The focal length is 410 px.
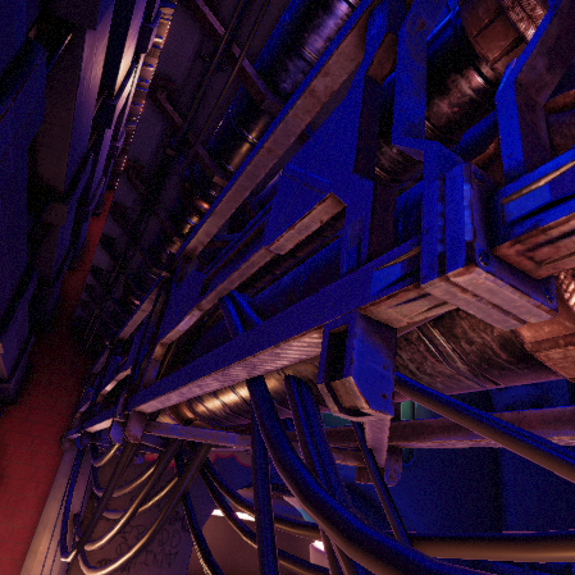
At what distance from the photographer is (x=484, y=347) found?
207 cm

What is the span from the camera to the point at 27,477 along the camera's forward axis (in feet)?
46.7

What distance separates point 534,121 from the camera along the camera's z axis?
1.30 metres

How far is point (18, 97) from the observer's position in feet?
10.6

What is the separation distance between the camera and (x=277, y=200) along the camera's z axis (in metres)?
2.94

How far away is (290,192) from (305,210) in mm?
401

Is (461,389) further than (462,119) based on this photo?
No

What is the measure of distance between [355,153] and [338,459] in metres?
2.93

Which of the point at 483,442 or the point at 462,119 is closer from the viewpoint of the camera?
the point at 462,119

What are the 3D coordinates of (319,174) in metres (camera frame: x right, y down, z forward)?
(0.17, -0.64, 2.41)

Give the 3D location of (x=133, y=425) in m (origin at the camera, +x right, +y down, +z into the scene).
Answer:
(-1.77, 1.59, 4.52)

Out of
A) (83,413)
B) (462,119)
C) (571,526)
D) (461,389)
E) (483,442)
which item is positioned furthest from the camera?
(571,526)

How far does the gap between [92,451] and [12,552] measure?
896cm

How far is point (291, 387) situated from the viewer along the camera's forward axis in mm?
3191

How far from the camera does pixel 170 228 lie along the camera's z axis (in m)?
7.40

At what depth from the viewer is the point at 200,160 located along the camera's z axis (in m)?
5.89

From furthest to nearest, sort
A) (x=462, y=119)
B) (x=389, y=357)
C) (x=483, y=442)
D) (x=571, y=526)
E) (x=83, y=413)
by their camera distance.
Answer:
1. (x=571, y=526)
2. (x=83, y=413)
3. (x=483, y=442)
4. (x=462, y=119)
5. (x=389, y=357)

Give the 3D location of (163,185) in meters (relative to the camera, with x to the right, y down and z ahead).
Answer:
(-2.26, -1.83, 7.33)

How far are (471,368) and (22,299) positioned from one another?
753 centimetres

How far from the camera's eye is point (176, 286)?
530 cm

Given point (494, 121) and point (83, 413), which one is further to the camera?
point (83, 413)

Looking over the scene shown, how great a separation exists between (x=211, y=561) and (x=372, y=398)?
412 centimetres

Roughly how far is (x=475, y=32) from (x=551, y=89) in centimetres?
134
